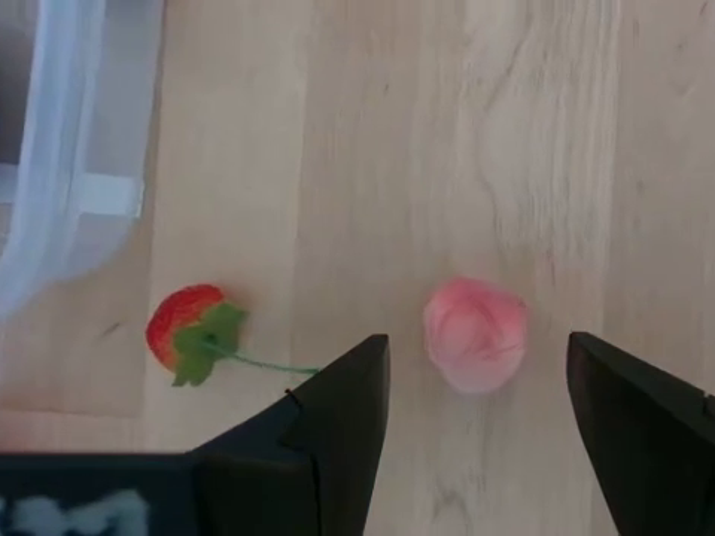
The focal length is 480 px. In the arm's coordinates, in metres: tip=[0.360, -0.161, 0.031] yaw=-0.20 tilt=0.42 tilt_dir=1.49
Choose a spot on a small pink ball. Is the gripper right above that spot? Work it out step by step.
Small pink ball: pixel (475, 331)
Going straight down, the gripper lands at: (473, 347)
Error right in the picture ≈ 0.000 m
Error up in the picture ≈ 0.003 m
Picture right, in the arm's axes = (cos(yaw), sin(yaw)) = (cos(-0.20), sin(-0.20)) = (0.980, -0.199)
Picture up, in the arm's axes = (-sin(yaw), cos(yaw)) = (0.199, 0.980)
Move = error right · picture right + error up · picture up = 0.000 · (0.980, -0.199) + 0.003 · (0.199, 0.980) = (0.001, 0.003) m
Goal = tip + move = (0.360, -0.161) + (0.001, 0.003) = (0.361, -0.158) m
Length of the move = √(0.001² + 0.003²) = 0.003 m
Lined up (within 0.02 m)? 0.003 < 0.02, so yes
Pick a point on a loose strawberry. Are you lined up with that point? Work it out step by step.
Loose strawberry: pixel (191, 331)
Going straight down, the gripper lands at: (473, 347)
Error right in the picture ≈ -0.078 m
Error up in the picture ≈ 0.003 m
Picture right, in the arm's axes = (cos(yaw), sin(yaw)) = (cos(-0.20), sin(-0.20)) = (0.980, -0.199)
Picture up, in the arm's axes = (-sin(yaw), cos(yaw)) = (0.199, 0.980)
Move = error right · picture right + error up · picture up = -0.078 · (0.980, -0.199) + 0.003 · (0.199, 0.980) = (-0.076, 0.018) m
Goal = tip + move = (0.360, -0.161) + (-0.076, 0.018) = (0.284, -0.143) m
Length of the move = √((-0.076)² + 0.018²) = 0.078 m
Lined up (within 0.02 m)? 0.078 ≥ 0.02, so no
